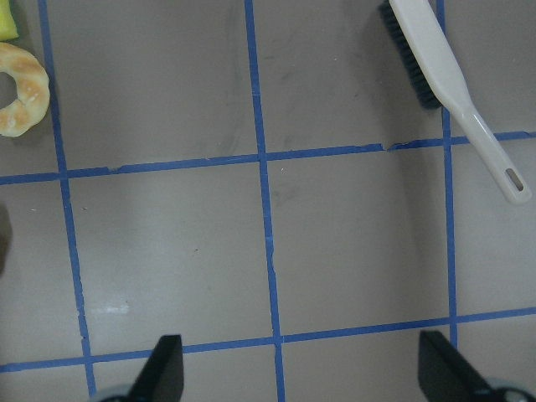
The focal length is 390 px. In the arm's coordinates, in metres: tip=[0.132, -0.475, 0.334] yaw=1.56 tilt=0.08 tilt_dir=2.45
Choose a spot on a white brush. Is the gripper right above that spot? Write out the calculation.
White brush: at (453, 75)
Spot straight below the gripper: (268, 237)
Offset right in the image: about 0.211 m
Offset up in the image: about 0.187 m
Image right, in the arm's axes = (cos(yaw), sin(yaw)) = (cos(1.56), sin(1.56)) = (0.011, 1.000)
Image up, in the arm's axes = (-sin(yaw), cos(yaw)) = (-1.000, 0.011)
Move = offset right * image right + offset up * image up = 0.211 * (0.011, 1.000) + 0.187 * (-1.000, 0.011) = (-0.185, 0.213) m
Target = tip + move = (0.132, -0.475) + (-0.185, 0.213) = (-0.053, -0.262) m
Distance to move = sqrt((-0.185)^2 + 0.213^2) = 0.282 m
Lined up (within 0.02 m)? 0.282 >= 0.02, so no
